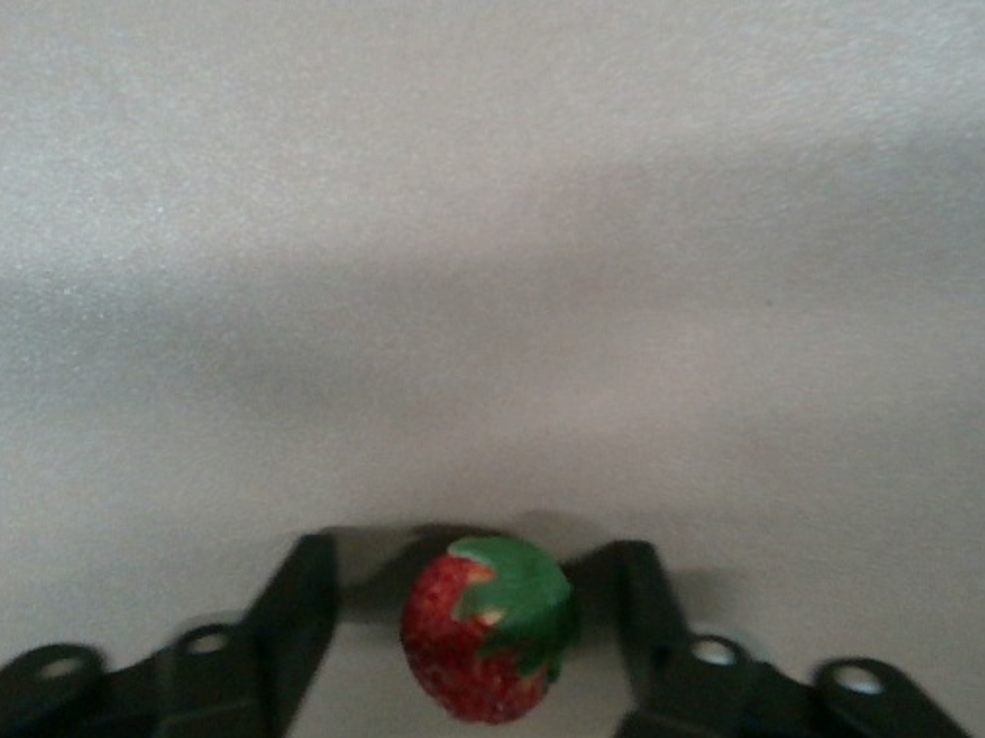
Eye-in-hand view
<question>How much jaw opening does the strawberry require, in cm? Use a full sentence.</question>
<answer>A gripper closing on the strawberry needs an opening of about 3.0 centimetres.</answer>
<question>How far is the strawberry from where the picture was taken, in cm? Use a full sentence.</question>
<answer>The camera is separated from the strawberry by 12.9 centimetres.</answer>
